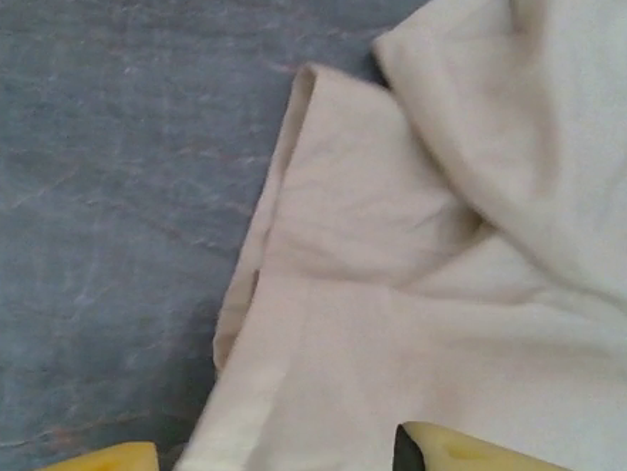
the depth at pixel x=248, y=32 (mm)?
286 mm.
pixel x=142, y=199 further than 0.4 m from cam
No.
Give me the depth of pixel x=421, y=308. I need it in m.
0.265 m.
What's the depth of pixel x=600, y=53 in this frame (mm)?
379 mm.
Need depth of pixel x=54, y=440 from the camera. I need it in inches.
8.4 in.
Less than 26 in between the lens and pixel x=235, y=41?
Yes.
